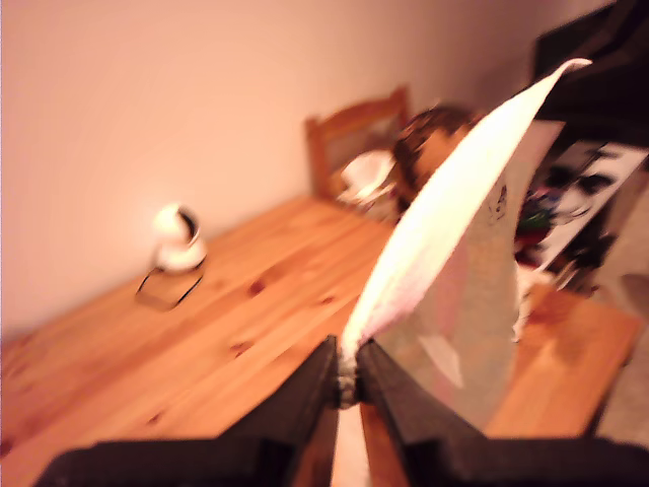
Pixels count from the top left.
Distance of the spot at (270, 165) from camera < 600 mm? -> nope
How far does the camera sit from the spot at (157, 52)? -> 757 mm
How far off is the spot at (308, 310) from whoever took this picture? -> 764 mm
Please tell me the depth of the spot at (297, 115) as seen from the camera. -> 1008 mm
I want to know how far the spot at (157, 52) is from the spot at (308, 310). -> 493 mm
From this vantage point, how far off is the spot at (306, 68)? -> 978 mm
